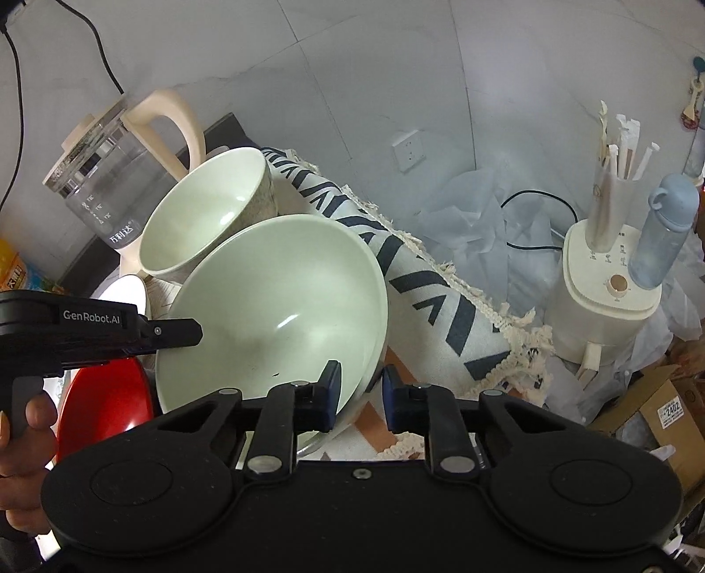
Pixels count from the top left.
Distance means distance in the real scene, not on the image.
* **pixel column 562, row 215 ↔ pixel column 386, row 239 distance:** 702 mm
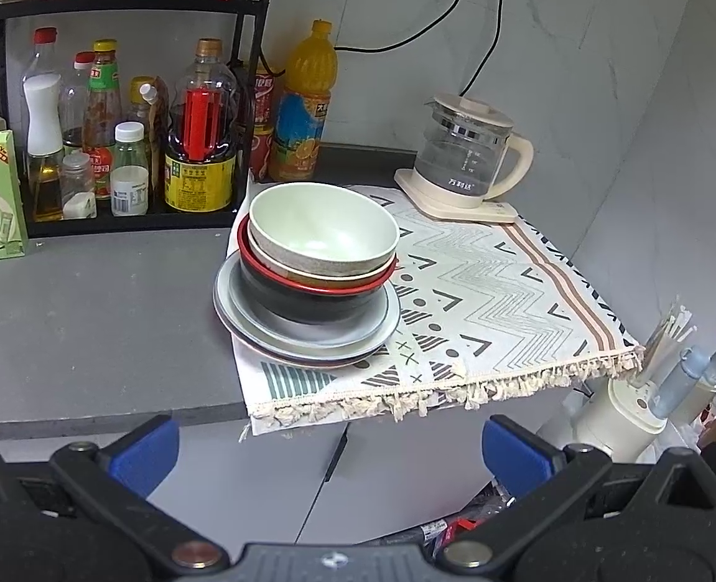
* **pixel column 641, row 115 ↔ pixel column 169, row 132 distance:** 1242 mm
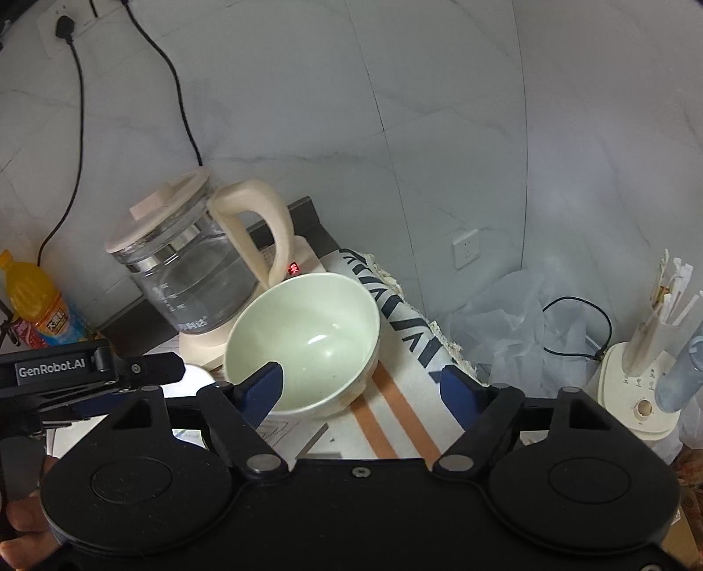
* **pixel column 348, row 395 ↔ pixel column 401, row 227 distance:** 463 mm
